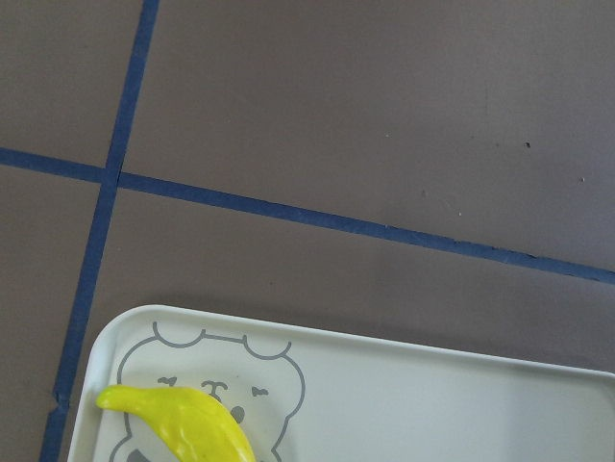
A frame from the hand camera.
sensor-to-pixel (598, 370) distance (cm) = 33
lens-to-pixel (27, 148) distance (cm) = 27
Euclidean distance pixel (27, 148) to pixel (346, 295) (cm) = 22
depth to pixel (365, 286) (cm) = 30
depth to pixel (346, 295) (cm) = 30
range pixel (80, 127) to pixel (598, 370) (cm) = 40
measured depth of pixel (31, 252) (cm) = 26
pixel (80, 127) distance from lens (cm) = 28
